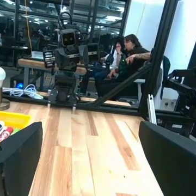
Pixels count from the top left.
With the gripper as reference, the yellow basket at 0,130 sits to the left.
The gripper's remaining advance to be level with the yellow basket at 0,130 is 321 mm.
